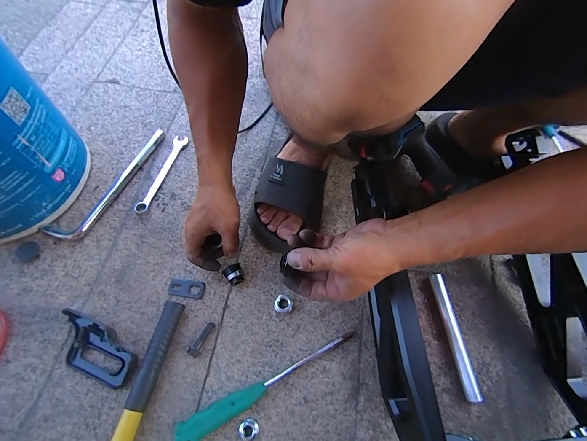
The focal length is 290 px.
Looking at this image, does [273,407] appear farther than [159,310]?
No

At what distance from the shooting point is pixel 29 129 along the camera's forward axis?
1.276ft

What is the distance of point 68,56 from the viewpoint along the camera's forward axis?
655 millimetres

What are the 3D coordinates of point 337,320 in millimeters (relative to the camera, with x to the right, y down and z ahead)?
(64, 146, 429)

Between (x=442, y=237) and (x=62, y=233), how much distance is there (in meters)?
0.539

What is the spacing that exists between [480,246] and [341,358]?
0.811 ft

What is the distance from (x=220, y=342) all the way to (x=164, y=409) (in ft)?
0.328

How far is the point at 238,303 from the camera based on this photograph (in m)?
0.434

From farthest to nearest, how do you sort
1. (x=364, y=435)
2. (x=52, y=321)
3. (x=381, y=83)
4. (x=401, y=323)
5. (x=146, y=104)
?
(x=146, y=104), (x=52, y=321), (x=364, y=435), (x=401, y=323), (x=381, y=83)

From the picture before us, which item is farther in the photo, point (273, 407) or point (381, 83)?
point (273, 407)

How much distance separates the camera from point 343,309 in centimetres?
43.6

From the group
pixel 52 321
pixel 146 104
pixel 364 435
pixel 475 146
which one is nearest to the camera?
pixel 364 435

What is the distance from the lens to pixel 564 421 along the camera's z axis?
0.378 m

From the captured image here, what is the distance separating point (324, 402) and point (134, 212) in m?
0.411

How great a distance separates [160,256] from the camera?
0.461 m

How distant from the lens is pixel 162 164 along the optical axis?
0.537m

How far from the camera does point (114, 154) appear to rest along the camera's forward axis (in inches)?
21.34

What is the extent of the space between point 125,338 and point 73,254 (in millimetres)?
162

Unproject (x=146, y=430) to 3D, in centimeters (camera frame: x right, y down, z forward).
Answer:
(-18.1, 25.9, 36.2)

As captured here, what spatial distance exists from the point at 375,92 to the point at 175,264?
15.78 inches

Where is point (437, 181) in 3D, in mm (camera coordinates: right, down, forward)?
(237, -63, 484)

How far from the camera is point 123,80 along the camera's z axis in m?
0.626
